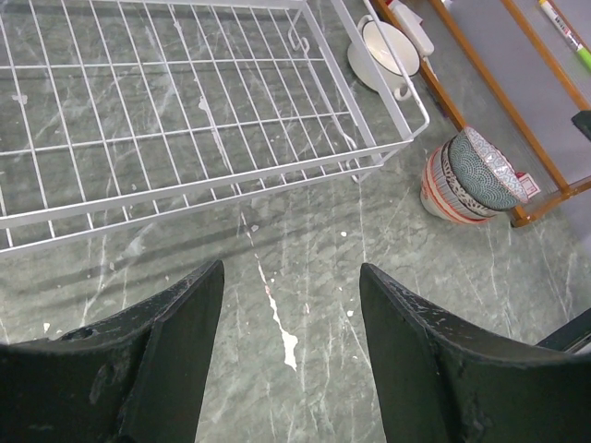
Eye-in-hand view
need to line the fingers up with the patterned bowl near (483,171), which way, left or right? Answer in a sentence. Relative to my fingers, the patterned bowl near (483,171) is on my right.
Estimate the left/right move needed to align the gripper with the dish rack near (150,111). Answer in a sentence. The arm's lateral step to align the jaws with the dish rack near (150,111) is 16.3cm left.
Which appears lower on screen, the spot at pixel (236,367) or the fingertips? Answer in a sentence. In the photo, the spot at pixel (236,367) appears lower than the fingertips.
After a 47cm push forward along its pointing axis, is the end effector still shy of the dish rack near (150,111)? No
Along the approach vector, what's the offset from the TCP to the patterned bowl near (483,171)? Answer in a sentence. The approach-axis offset between the TCP and the patterned bowl near (483,171) is 22.0cm.
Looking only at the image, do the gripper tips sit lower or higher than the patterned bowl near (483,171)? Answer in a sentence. The gripper tips are lower in the image.
